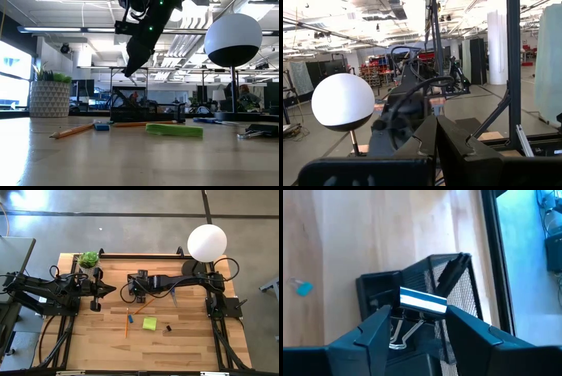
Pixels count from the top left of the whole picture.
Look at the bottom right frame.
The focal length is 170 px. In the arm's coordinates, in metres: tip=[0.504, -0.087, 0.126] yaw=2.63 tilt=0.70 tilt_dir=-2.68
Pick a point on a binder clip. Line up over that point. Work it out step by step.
Binder clip: pixel (417, 306)
Spot straight below the gripper: (420, 311)
Error right in the image ~ -0.010 m
Error up in the image ~ 0.002 m
Image right, in the arm's axes = (cos(yaw), sin(yaw)) = (cos(2.63), sin(2.63)) = (-0.872, 0.490)
Image up, in the arm's axes = (-sin(yaw), cos(yaw)) = (-0.490, -0.872)
Move = error right * image right + error up * image up = -0.010 * (-0.872, 0.490) + 0.002 * (-0.490, -0.872) = (0.008, -0.007) m
New position = tip + move = (0.504, -0.087) + (0.008, -0.007) = (0.512, -0.094) m
Length of the move = sqrt(0.008**2 + (-0.007)**2) = 0.011 m
Already lined up (within 0.02 m)? 0.011 < 0.02, so yes
